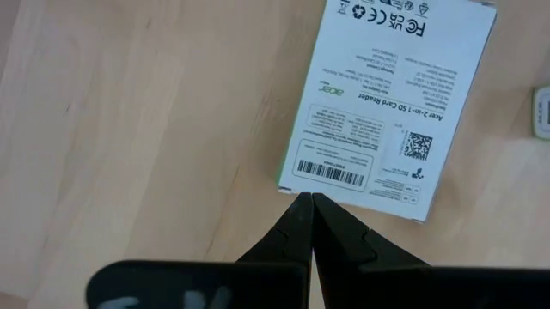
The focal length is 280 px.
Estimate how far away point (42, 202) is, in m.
0.153
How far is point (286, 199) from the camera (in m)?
0.160
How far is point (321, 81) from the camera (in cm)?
14.0
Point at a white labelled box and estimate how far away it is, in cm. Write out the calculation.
Pixel: (387, 103)
Opposite edges: (306, 76), (460, 117)
Size in the image = √((460 - 306)² + (117 - 76)²) = 159 px
Real size ≈ 8.4 cm
Distance from the camera = focal length · real size / size in the image = 280 · 8.4 / 159 = 14.8 cm
